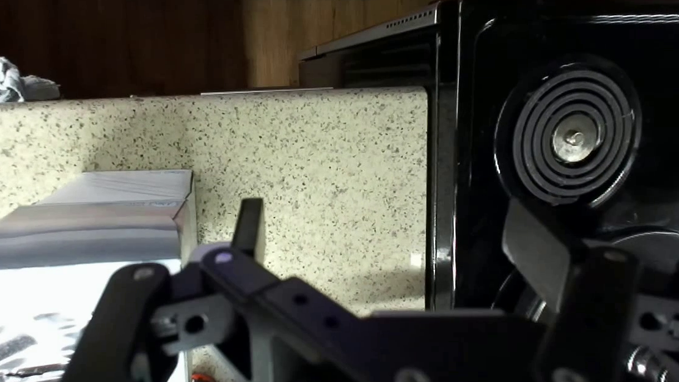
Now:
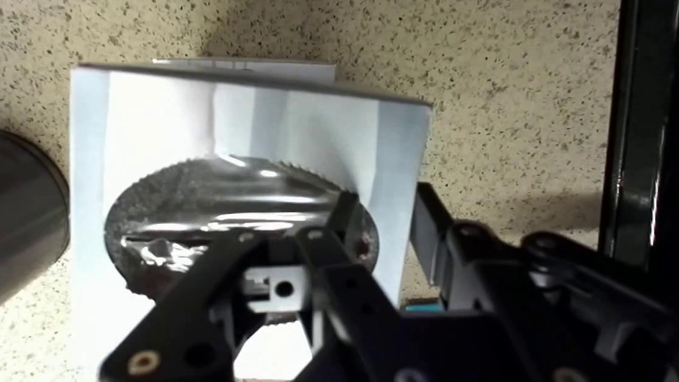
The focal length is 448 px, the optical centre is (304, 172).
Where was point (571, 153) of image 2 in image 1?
[399, 239]
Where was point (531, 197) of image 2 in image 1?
[371, 274]
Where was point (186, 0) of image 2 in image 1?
[75, 120]
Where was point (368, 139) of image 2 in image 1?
hidden
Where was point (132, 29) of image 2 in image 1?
[25, 143]
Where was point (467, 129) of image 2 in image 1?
[317, 222]
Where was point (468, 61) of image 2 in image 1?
[316, 169]
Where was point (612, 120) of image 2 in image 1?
[428, 213]
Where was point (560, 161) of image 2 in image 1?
[391, 245]
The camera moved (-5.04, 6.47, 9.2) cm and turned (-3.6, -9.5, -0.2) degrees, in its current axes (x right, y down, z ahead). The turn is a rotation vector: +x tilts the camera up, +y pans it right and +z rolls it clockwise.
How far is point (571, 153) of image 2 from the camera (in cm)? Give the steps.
Same point in image 1: (399, 239)
Lens distortion: small
Corrected for the turn = (399, 239) rotated by (3.6, 9.5, 0.2) degrees = (479, 214)
Disparity in x = 479 - 571 = -92 px
Pixels from centre = 479 - 304 = 175 px
Depth = (focal length * move right - pixels from centre * move ahead) / disparity = (448 * (-5.04) - 175 * 9.2) / (-92) = (-2257.92 - 1610) / (-92) = -3867.92 / (-92) = 42.0 cm
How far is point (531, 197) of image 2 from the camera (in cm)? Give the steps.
Same point in image 1: (371, 274)
Lens distortion: small
Corrected for the turn = (371, 274) rotated by (3.6, 9.5, 0.2) degrees = (448, 248)
Disparity in x = 448 - 531 = -83 px
Pixels from centre = 448 - 304 = 144 px
Depth = (focal length * move right - pixels from centre * move ahead) / disparity = (448 * (-5.04) - 144 * 9.2) / (-83) = (-2257.92 - 1324.8) / (-83) = -3582.72 / (-83) = 43.2 cm
